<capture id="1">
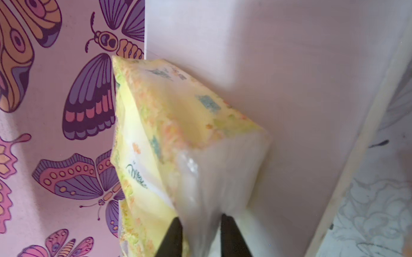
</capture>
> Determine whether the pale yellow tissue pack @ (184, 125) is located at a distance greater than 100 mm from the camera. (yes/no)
No
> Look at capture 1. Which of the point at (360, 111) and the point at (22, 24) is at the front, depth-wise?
The point at (360, 111)
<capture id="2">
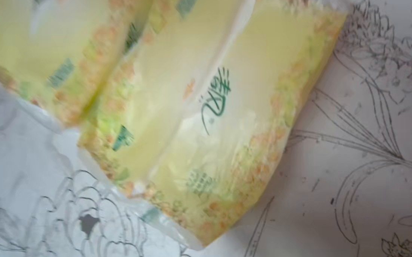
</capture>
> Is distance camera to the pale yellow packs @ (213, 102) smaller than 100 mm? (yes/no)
No
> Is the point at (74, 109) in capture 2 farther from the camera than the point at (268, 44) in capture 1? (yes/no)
Yes
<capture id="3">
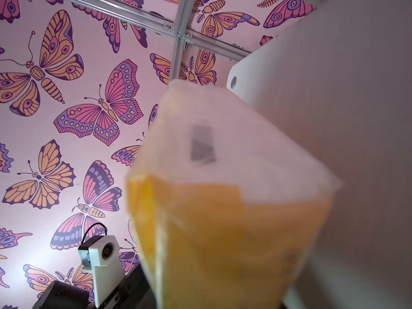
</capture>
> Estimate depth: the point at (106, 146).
593 mm
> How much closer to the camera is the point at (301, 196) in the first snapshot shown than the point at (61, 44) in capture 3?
424 mm
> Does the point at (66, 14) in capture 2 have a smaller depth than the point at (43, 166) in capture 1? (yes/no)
Yes
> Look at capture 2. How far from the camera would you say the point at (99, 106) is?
150 mm
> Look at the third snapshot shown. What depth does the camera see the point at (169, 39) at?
569 mm
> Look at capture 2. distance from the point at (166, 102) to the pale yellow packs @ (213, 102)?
25 mm
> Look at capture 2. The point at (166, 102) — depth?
136 mm
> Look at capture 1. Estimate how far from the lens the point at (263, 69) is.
88 mm
